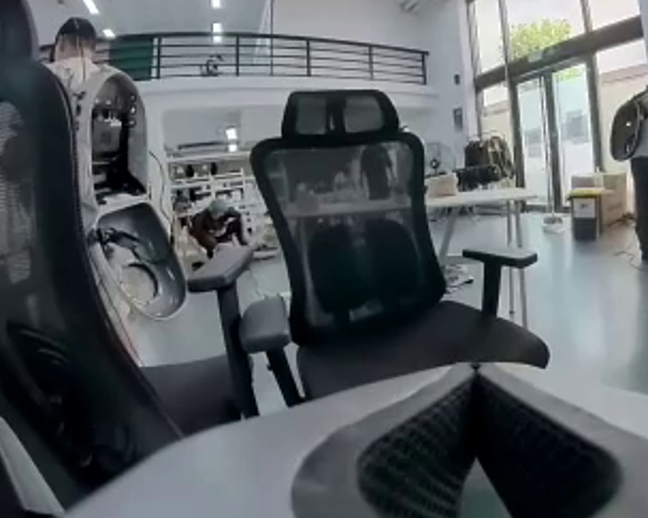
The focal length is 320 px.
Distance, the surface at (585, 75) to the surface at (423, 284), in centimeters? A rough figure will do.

454 centimeters

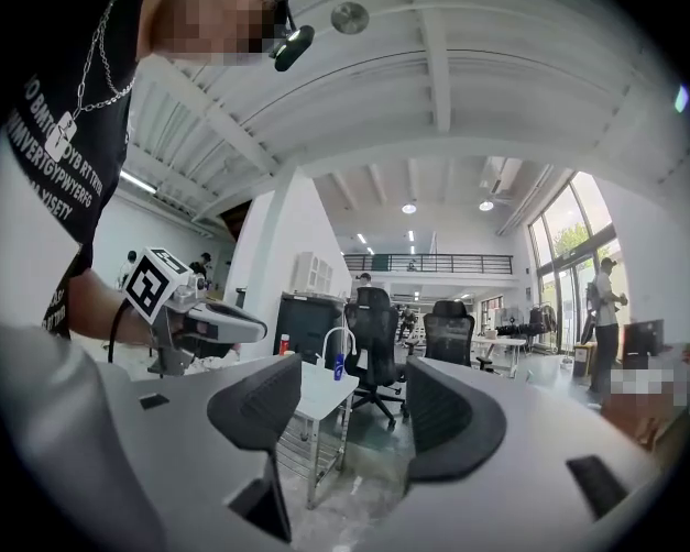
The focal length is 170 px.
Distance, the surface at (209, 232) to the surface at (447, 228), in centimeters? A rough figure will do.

829 centimeters

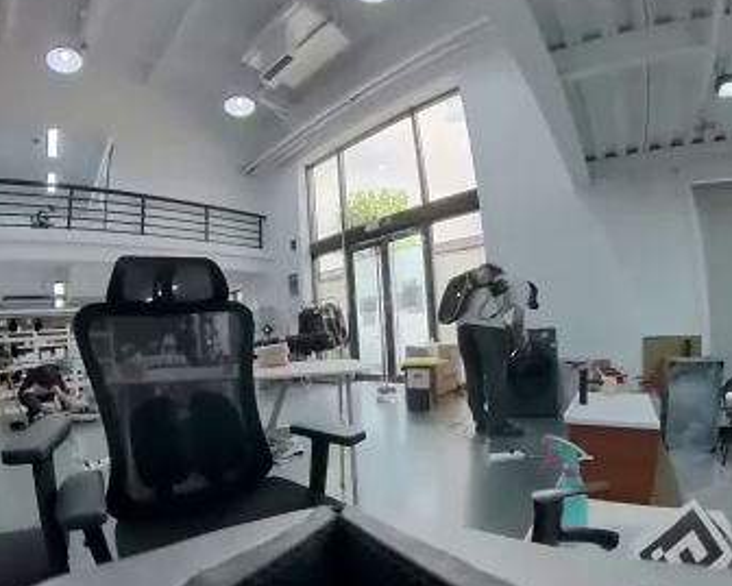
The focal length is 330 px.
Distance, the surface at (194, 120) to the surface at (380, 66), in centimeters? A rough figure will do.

380 centimeters

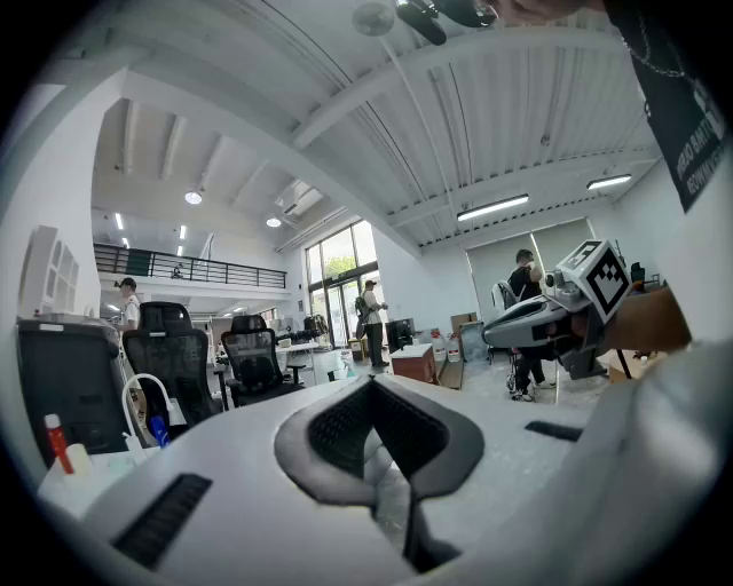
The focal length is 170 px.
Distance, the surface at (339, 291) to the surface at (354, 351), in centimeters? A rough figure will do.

251 centimeters

